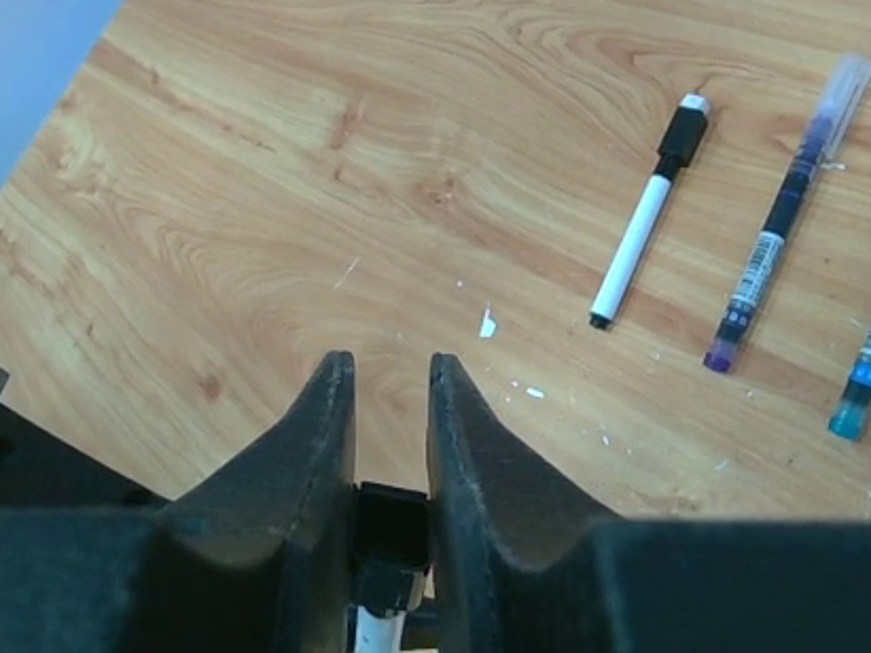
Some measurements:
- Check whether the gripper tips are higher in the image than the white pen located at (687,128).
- no
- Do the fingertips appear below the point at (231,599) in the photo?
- no
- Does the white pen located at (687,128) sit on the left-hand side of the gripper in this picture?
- no
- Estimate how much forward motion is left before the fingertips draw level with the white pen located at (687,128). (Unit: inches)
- 7.6 inches
